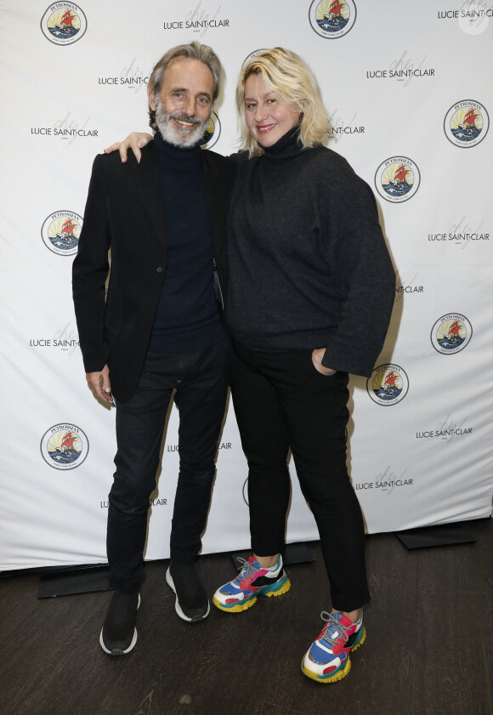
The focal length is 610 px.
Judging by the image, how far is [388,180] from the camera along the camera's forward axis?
7.61ft

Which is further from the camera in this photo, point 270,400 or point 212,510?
point 212,510

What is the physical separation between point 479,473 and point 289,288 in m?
1.48

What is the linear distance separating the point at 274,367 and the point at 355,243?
413 mm

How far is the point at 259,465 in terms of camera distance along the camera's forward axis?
2008mm

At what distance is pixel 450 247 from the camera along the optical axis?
7.95 feet

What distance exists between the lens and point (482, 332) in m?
2.53

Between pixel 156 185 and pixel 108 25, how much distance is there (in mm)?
743

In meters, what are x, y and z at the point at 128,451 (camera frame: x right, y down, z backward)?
(-0.36, 0.28, -1.86)

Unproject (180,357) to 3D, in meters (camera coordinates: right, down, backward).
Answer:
(-0.20, 0.00, -1.83)

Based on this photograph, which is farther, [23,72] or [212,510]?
[212,510]

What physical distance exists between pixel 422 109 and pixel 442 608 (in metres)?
1.79

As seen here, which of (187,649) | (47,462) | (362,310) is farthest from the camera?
(47,462)

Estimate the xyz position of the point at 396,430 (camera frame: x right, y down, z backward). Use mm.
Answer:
(622, 303, -2543)

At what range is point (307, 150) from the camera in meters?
1.71

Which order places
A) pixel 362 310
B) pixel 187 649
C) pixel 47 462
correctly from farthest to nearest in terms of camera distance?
1. pixel 47 462
2. pixel 187 649
3. pixel 362 310

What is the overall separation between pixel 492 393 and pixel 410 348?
431mm

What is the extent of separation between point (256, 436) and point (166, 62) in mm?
1152

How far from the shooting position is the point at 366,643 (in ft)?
6.28

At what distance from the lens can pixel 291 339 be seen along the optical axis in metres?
1.70

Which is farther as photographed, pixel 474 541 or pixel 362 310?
pixel 474 541

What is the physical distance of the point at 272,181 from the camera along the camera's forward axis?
1745mm

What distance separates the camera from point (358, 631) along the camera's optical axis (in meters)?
1.86
